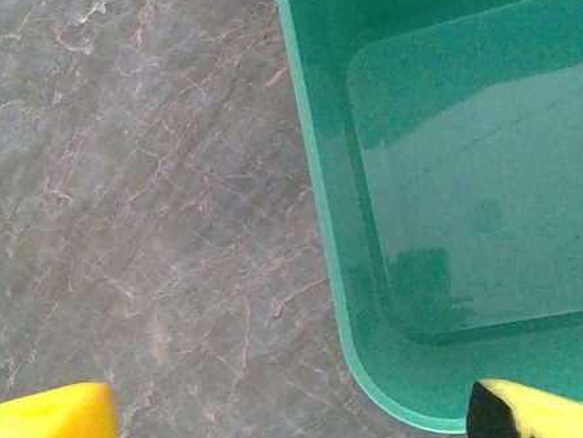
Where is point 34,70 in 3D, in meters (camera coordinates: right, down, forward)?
(-0.152, -0.088, 0.300)

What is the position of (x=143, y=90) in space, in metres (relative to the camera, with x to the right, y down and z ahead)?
(-0.082, -0.071, 0.282)

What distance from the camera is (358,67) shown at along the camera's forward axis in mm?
254

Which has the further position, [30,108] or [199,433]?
[30,108]

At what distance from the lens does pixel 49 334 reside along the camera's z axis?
28.0 centimetres

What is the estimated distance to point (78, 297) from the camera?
0.914 ft

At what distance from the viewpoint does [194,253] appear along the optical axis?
266mm

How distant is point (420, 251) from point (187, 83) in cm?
14.9

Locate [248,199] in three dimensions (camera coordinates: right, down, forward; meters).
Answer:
(-0.022, -0.010, 0.263)

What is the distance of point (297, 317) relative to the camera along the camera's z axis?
25.1 centimetres

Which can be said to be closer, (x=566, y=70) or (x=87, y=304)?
(x=566, y=70)

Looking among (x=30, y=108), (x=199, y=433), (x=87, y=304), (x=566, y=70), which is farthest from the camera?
(x=30, y=108)

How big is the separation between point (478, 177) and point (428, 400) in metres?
0.137

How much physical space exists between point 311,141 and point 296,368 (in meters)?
0.151

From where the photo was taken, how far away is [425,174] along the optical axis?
24.1 cm

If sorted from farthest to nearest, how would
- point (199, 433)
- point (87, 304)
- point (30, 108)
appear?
point (30, 108) > point (87, 304) > point (199, 433)

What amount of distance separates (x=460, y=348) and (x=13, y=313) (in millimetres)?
238

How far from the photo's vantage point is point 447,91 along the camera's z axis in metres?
0.243

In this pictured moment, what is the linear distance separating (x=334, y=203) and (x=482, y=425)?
0.063 m

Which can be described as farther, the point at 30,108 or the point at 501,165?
the point at 30,108

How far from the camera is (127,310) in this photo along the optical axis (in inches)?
10.68

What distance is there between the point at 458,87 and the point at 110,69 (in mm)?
187

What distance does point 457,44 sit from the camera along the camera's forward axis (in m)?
0.244
